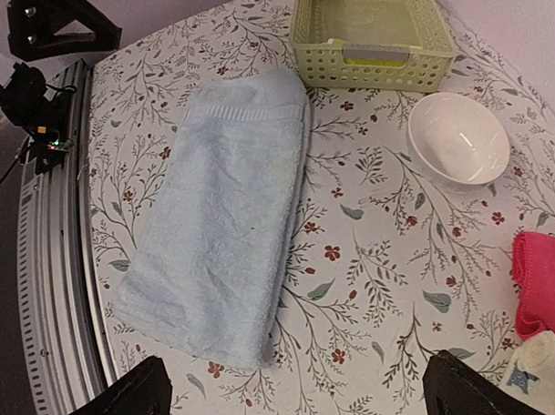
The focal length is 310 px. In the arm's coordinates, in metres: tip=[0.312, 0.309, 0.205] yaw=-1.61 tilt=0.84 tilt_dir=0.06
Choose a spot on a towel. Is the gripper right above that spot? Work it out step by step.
Towel: pixel (199, 290)
Where the gripper would land: (319, 351)
Gap right in the image: about -0.123 m
Gap up in the image: about 0.061 m
Image right, in the arm's axes = (cos(yaw), sin(yaw)) = (cos(-1.61), sin(-1.61)) = (-0.039, -0.999)
Image up, in the arm's axes = (-sin(yaw), cos(yaw)) = (0.999, -0.039)
Move = gap right * image right + gap up * image up = -0.123 * (-0.039, -0.999) + 0.061 * (0.999, -0.039) = (0.066, 0.120) m
New position = tip + move = (0.312, 0.309) + (0.066, 0.120) = (0.378, 0.429) m
Distance to move = sqrt(0.066^2 + 0.120^2) = 0.137 m
Lined up (within 0.02 m)? 0.137 >= 0.02, so no
